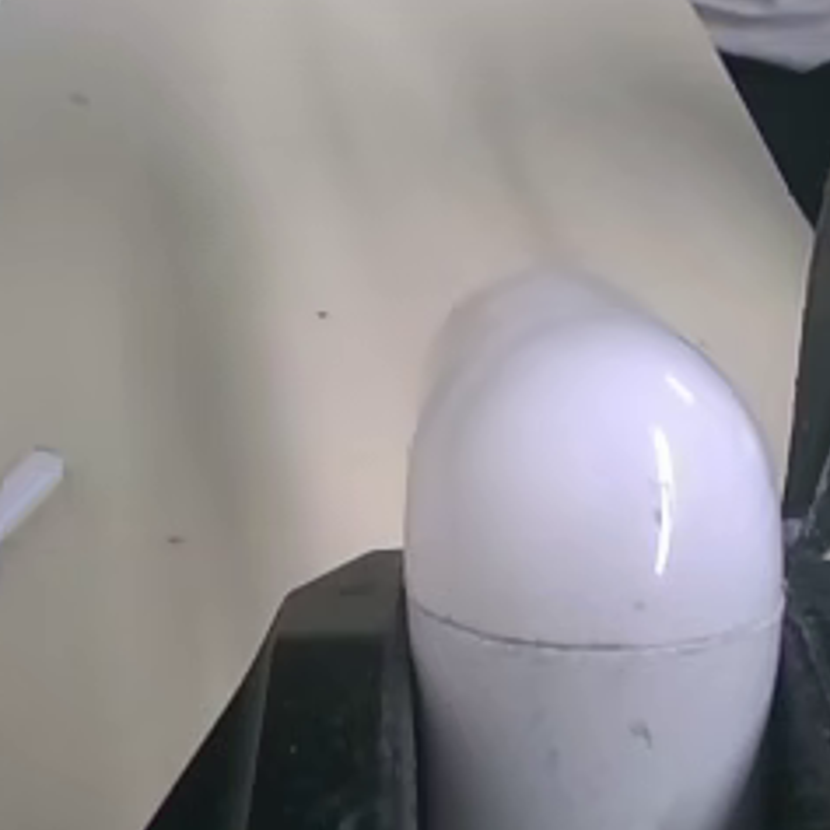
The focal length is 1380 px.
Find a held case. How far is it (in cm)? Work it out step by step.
Pixel: (590, 691)
Endpoints: (415, 668), (775, 668)
Apparent span = 775 − 415 = 360 px
Actual span ≈ 1.9 cm
Depth = focal length × actual span / apparent span = 1380 × 1.9 / 360 = 7.3 cm
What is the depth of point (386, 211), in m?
0.281
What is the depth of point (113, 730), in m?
0.173
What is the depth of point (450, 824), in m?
0.073
